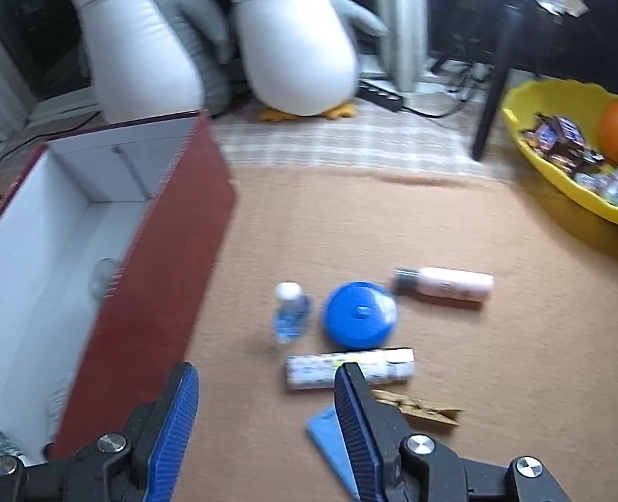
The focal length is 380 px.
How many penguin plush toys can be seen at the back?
Two
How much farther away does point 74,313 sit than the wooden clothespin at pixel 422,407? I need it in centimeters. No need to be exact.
8 centimetres
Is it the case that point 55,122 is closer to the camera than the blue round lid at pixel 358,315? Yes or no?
no
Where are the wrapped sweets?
In the yellow bowl
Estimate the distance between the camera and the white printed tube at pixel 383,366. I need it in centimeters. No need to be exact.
23 centimetres
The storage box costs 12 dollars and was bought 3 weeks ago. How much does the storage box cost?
The storage box costs 12 dollars.
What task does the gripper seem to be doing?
It seems to be picking up small items from the table, perhaps to put them in the open box.
